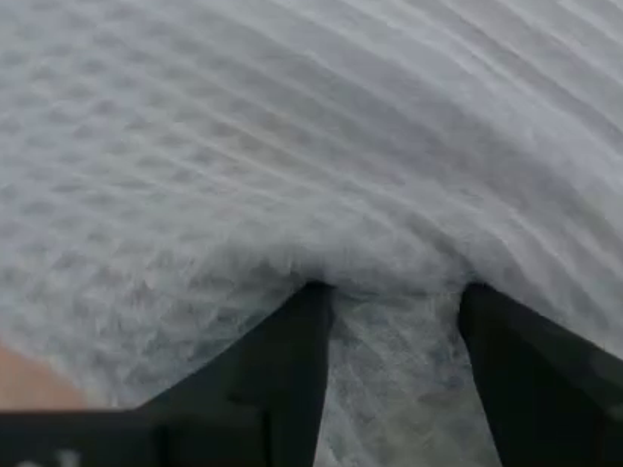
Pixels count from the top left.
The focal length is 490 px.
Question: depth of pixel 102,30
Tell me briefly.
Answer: In camera coordinates, pixel 102,30 has a depth of 10.3 centimetres.

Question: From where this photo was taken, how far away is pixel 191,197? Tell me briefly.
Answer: The z-distance from the camera to pixel 191,197 is 10.4 centimetres.

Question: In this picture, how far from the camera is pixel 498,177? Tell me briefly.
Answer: From the lens, pixel 498,177 is about 9.7 centimetres away.

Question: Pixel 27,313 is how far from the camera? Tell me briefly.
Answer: Pixel 27,313 is at a depth of 10.8 centimetres.

